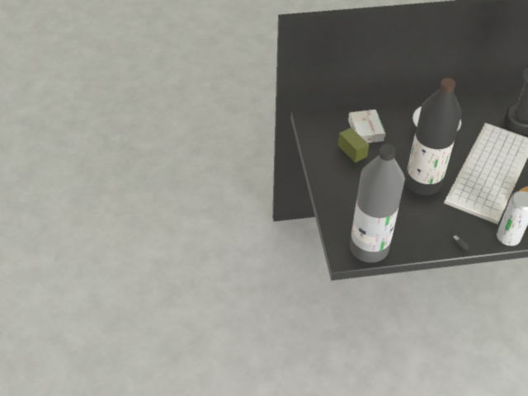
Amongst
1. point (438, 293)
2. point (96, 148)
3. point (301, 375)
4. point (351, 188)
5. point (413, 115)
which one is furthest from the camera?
point (96, 148)

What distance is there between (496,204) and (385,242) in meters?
0.320

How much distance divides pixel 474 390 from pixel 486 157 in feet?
2.430

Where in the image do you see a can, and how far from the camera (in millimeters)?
(514, 219), 1626 millimeters

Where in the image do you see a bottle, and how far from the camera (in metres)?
[433,140], 1.656 metres

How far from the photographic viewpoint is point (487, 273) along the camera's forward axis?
8.053 feet

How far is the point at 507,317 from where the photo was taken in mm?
2347

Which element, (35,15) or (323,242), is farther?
(35,15)

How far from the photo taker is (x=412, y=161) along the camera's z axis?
174.4 cm

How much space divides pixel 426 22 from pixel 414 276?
0.839 meters

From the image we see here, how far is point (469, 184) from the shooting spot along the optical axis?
1.792m

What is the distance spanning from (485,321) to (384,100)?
29.84 inches

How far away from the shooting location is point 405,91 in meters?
2.212

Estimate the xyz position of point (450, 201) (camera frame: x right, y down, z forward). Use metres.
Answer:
(0.437, 0.009, 1.761)

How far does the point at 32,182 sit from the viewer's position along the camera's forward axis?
269.4 centimetres

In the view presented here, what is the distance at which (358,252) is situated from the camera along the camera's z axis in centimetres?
165.3

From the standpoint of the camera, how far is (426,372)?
7.286 ft

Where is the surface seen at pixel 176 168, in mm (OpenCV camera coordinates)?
(-321, -107, 2745)

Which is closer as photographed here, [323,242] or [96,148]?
[323,242]
